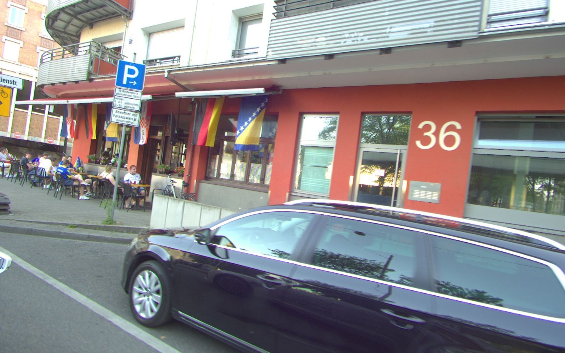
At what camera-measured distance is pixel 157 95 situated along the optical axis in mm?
9095

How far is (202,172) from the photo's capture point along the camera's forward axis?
9.32 m

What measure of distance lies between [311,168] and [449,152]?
3108 mm

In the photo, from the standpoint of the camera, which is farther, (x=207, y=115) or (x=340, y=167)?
(x=207, y=115)

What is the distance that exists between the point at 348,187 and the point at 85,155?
1178 centimetres

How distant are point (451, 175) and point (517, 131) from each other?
8.69 ft

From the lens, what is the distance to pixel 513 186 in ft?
23.5

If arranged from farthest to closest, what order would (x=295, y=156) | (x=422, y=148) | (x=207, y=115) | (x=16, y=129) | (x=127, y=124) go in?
(x=16, y=129)
(x=207, y=115)
(x=295, y=156)
(x=127, y=124)
(x=422, y=148)

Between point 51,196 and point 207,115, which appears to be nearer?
point 207,115

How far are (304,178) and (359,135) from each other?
1.74 m

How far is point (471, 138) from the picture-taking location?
18.6ft

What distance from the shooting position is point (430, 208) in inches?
234

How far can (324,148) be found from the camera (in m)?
7.32

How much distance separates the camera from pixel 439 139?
5933mm

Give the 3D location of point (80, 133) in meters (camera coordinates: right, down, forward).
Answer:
(-9.10, -2.18, 12.97)

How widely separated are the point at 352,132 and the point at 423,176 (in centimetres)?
183

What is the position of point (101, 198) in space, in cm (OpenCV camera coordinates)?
(-659, 48, 1048)

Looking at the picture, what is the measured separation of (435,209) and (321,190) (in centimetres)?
260

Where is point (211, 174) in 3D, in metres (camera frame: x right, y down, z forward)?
(-2.38, -0.30, 9.62)

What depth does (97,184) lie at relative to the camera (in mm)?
10490

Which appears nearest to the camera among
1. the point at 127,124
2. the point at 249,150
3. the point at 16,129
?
the point at 127,124

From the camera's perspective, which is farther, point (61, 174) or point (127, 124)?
point (61, 174)

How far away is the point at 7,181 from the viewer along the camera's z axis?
1202cm
